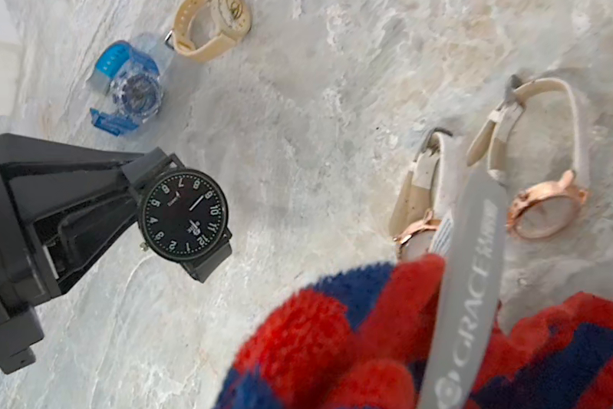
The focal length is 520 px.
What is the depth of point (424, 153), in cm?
26.7
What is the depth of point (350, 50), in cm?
31.2
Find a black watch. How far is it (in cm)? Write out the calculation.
Position in the image: (184, 204)
Endpoints: (145, 190), (230, 246)
Span in the image = √((230 - 145)² + (246 - 190)²) = 102 px
Actual span ≈ 4.5 cm
Distance = focal length · actual span / span in the image = 520 · 4.5 / 102 = 22.9 cm
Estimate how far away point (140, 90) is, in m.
0.401
